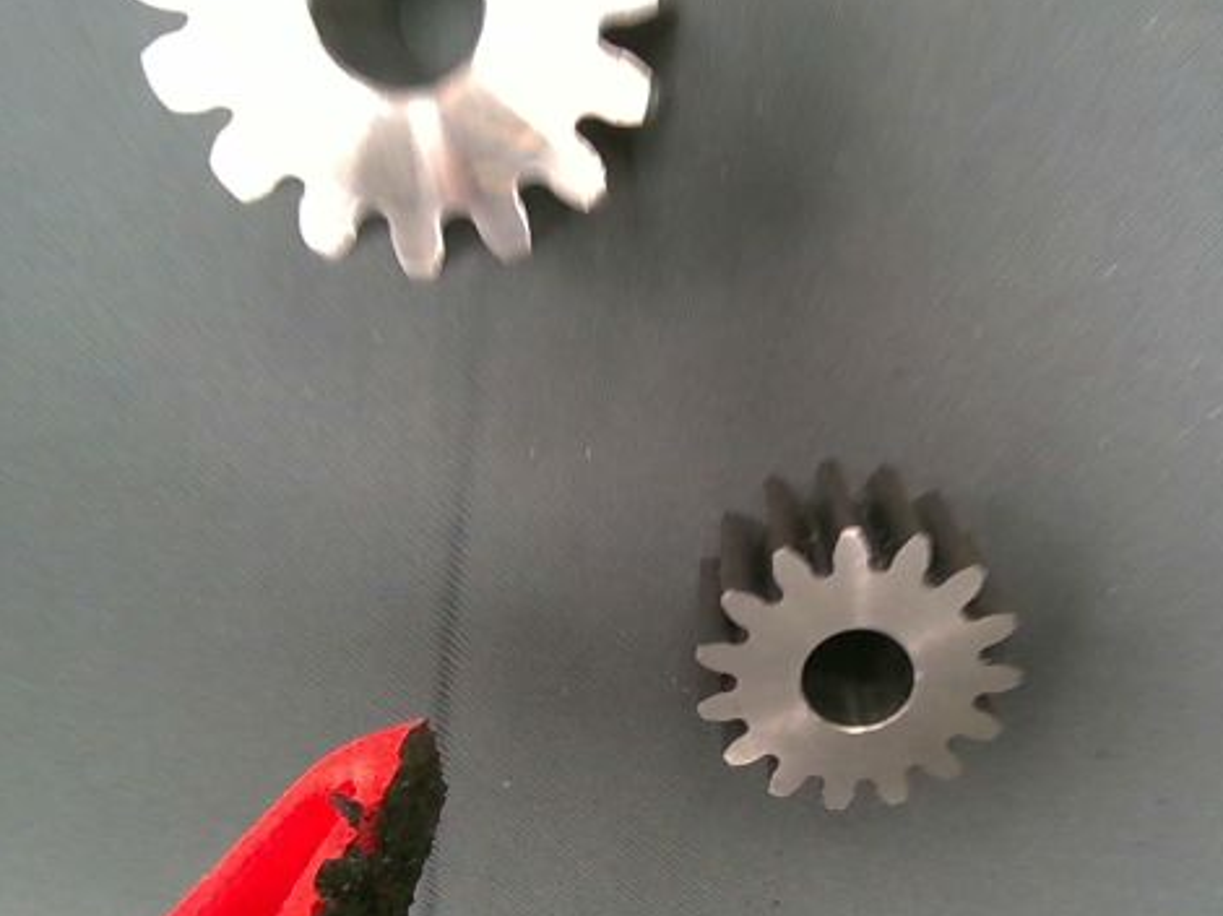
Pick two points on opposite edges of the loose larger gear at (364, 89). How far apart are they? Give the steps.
Actual span ~ 4.7 cm
Edges: (154, 89), (649, 89)
Span in pixels = 649 - 154 = 495 px
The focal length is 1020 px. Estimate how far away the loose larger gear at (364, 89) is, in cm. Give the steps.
Depth = focal length * actual span / span in pixels = 1020 * 4.7 / 495 = 9.7 cm
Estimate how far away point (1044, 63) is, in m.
0.127
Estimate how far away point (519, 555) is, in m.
0.153
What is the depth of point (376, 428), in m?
0.143
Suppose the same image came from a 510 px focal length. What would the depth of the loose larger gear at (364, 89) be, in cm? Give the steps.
Depth = focal length * actual span / span in pixels = 510 * 4.7 / 495 = 4.8 cm
